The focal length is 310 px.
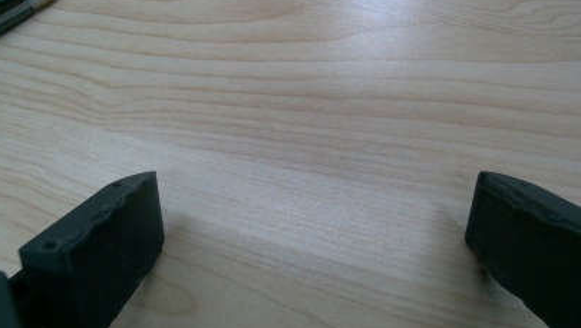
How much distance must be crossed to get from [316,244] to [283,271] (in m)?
0.01

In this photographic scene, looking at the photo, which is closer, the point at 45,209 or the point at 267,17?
the point at 45,209

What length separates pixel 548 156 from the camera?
11.0cm

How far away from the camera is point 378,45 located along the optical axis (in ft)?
0.44

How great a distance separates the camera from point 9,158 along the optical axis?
0.353ft

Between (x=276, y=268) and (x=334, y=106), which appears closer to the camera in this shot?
(x=276, y=268)

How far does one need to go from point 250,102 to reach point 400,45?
0.07 metres

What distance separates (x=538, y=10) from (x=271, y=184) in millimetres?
150

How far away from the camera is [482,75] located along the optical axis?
12.7 centimetres

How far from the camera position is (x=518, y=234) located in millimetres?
67

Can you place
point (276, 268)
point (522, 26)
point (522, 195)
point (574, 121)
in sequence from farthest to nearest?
point (522, 26)
point (574, 121)
point (276, 268)
point (522, 195)

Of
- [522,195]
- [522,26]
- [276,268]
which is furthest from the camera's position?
[522,26]

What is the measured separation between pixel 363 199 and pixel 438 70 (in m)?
0.07

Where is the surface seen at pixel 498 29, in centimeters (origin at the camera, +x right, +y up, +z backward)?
(9.3, 6.0, -13.9)

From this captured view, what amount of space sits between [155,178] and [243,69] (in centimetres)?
6.5

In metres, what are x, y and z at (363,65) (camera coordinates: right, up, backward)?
(0.030, 0.041, -0.128)

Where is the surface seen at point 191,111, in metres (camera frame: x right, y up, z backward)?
(-0.037, 0.020, -0.117)

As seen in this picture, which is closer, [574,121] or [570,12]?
[574,121]

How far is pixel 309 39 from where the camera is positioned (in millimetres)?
135

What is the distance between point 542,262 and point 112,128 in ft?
0.43

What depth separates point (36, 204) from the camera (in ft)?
0.33

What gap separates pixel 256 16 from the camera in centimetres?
14.1

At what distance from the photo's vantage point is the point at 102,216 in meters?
0.06
